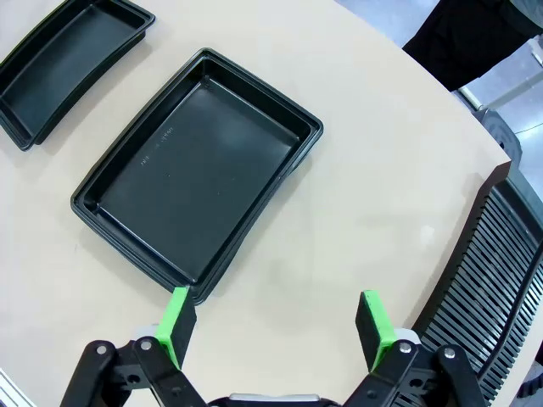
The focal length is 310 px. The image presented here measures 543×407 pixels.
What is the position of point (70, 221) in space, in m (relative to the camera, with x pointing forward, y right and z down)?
(0.240, -0.186, 0.009)

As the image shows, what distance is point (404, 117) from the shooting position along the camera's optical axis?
0.309 meters

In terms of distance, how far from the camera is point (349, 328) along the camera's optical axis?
264mm

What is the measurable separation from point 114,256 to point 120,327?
0.211ft

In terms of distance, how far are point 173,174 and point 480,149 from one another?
369 millimetres

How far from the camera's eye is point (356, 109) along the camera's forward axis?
30.0cm

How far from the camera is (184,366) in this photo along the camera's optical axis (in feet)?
0.778

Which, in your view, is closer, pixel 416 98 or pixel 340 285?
pixel 340 285

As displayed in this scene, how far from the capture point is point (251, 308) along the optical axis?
25.4 centimetres

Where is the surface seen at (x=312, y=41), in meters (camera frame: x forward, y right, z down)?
(0.306, 0.048, -0.195)

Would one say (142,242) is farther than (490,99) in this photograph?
No

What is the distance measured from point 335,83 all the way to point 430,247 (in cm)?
20.2

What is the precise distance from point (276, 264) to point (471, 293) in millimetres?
214

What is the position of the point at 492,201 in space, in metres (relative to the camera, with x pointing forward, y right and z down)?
(0.290, 0.260, -0.013)

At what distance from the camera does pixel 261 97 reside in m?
0.264

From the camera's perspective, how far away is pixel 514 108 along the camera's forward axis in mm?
1355

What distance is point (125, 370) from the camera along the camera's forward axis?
0.284 feet

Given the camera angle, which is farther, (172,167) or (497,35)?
(497,35)

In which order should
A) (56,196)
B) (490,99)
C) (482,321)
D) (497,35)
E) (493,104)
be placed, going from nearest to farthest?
(56,196), (482,321), (497,35), (493,104), (490,99)

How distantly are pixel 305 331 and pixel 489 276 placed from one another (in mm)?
218

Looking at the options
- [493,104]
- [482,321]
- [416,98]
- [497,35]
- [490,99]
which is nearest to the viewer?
[482,321]

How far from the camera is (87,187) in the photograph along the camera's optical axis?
21.9cm

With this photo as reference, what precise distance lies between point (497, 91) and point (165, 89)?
6.881 feet
